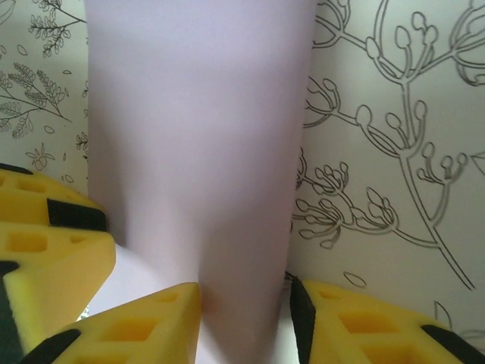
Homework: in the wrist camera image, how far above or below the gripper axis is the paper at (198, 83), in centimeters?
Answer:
Target offset 6.0 centimetres up.
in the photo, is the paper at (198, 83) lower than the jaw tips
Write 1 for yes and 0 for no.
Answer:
0.
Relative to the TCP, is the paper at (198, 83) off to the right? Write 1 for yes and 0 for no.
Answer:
0
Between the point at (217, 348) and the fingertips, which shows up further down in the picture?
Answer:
The point at (217, 348) is further down in the picture.
